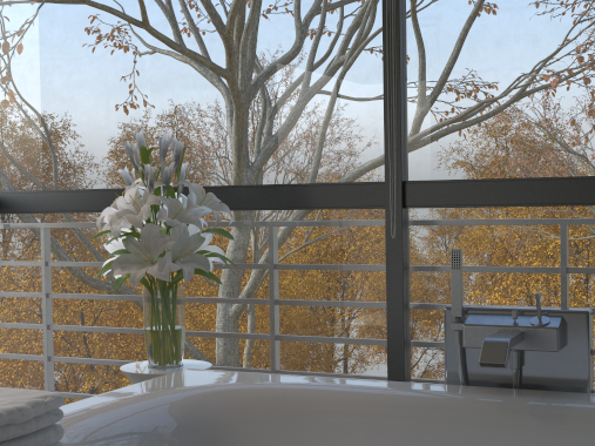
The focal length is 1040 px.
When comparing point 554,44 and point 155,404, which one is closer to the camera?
point 155,404

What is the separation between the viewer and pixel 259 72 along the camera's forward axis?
1731 centimetres

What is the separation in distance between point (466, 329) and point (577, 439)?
443 mm

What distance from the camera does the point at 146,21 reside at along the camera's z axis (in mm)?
15103

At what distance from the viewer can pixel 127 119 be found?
20.5ft

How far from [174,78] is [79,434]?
391 cm

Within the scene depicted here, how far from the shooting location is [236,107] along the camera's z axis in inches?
629

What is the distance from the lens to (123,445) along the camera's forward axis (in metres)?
2.59

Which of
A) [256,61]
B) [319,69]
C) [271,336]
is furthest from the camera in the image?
[256,61]

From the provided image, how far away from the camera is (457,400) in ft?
8.96

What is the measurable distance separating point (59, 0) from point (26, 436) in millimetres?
13322

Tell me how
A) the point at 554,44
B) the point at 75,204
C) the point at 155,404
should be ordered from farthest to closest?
the point at 554,44 > the point at 75,204 > the point at 155,404

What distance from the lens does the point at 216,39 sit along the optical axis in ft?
19.8

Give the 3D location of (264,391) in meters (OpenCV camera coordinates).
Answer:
(-0.09, 0.47, 2.92)

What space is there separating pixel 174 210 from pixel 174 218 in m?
0.06

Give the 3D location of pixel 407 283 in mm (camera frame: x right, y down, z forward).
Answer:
(716, 393, 6779)

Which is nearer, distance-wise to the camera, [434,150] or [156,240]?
[156,240]

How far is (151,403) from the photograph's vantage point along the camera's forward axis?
2.77 m

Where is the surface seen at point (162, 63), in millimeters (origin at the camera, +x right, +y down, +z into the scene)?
(-810, -953, 6239)

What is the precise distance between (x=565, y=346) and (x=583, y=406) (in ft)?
0.79

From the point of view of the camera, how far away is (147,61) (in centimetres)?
628

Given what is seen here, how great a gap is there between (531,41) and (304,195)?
199 cm

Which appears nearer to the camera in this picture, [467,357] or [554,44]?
[467,357]
